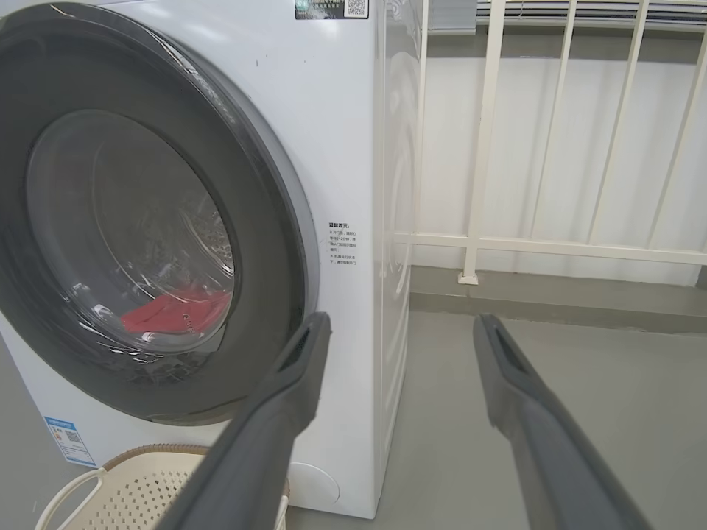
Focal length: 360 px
Can you tell how far the point at (96, 255) is from the camera? (in cm) Return JSON.
Answer: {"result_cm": 57.9}
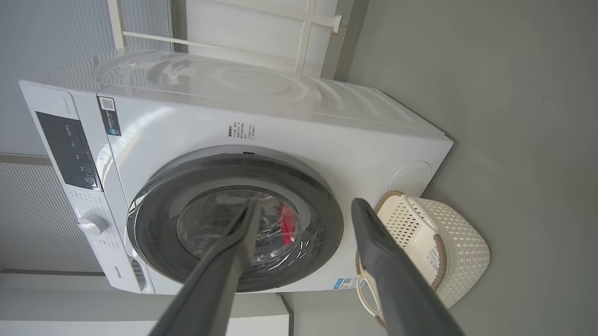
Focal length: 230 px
Can you tell how far the point at (309, 107) is from the camera? (in cm) Return JSON.
Answer: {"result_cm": 49.8}
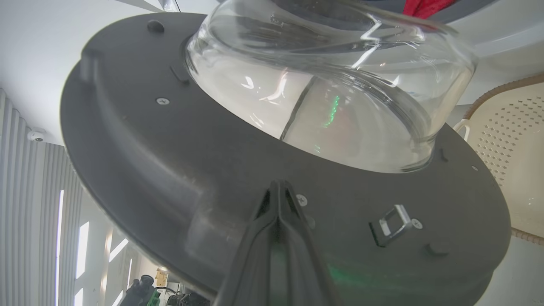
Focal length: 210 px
Can you tell how far the point at (481, 14) is from the camera? (in cm) Return JSON.
Answer: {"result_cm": 25.6}
